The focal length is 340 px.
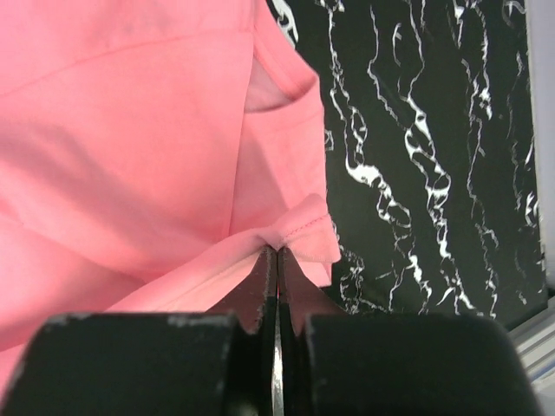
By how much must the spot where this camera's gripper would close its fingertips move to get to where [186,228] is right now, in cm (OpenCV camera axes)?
(-6.0, -0.8, 7.5)

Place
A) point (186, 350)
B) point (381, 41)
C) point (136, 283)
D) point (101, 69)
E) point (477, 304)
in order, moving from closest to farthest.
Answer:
point (186, 350)
point (101, 69)
point (136, 283)
point (381, 41)
point (477, 304)

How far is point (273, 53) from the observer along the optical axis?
0.684ft

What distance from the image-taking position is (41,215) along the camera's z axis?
194 millimetres

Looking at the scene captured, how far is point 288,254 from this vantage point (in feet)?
0.446

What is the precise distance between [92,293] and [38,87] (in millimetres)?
124

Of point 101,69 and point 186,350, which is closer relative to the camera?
point 186,350

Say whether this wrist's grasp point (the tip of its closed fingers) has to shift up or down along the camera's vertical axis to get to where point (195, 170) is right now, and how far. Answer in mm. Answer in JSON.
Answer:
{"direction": "up", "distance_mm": 46}

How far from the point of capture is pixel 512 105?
29.6 cm

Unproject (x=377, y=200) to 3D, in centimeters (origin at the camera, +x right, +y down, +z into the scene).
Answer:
(7.9, -0.9, 27.6)

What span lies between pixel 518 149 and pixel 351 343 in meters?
0.358

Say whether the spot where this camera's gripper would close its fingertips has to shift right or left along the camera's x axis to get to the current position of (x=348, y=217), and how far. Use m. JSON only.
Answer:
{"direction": "right", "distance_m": 0.055}

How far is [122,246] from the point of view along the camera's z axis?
21.2 cm

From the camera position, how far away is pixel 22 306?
206mm

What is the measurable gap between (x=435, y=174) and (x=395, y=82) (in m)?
0.086

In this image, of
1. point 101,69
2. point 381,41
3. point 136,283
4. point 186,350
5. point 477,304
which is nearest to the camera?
point 186,350

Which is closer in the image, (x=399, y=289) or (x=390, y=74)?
(x=390, y=74)

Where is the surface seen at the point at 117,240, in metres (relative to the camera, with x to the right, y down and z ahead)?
(-0.101, 0.018, 0.209)

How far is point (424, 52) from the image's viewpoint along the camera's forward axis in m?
0.256

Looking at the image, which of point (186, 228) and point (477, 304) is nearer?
point (186, 228)

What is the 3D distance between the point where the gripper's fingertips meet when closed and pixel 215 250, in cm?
2.9

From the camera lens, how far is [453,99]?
27.5cm

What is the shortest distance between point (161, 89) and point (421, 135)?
198mm

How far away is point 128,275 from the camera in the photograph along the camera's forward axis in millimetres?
220

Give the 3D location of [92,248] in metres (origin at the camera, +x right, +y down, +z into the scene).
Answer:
(-0.115, 0.022, 0.206)

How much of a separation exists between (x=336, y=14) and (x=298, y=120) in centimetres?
7.6

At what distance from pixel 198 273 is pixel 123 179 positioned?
0.086 meters
